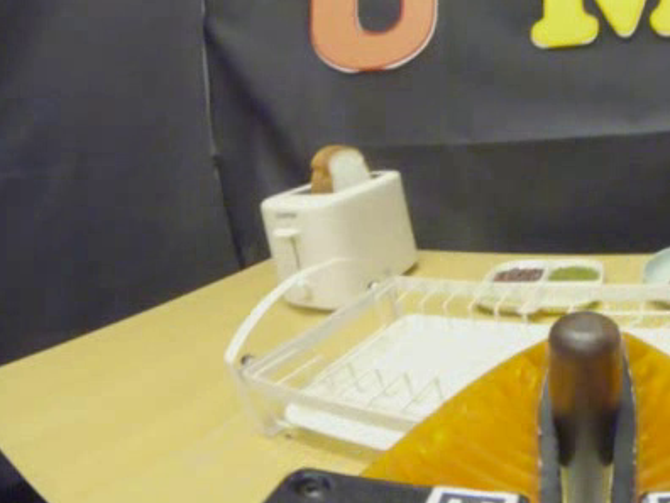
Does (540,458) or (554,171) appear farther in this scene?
(554,171)

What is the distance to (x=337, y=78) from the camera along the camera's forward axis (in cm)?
98.3

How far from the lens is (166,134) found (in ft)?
3.645

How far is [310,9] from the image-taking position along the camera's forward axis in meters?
0.976

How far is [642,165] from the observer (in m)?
0.729

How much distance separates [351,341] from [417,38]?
0.602 meters

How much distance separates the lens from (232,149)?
3.814 feet

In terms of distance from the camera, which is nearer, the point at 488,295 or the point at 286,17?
the point at 488,295

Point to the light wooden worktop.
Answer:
[136,451]

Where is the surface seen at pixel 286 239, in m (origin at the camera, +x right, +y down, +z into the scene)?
(-0.058, -0.013, 0.650)

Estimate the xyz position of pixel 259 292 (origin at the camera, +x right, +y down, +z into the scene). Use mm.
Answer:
(-113, 69, 787)

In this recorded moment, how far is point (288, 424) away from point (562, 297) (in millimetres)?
302

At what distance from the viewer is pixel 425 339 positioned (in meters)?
0.549

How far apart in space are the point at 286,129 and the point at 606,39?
629 mm

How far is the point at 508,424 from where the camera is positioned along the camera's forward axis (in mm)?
102

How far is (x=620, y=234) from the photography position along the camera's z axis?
2.583ft

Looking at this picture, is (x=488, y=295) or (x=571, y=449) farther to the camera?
(x=488, y=295)

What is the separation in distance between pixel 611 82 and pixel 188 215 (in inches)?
35.84
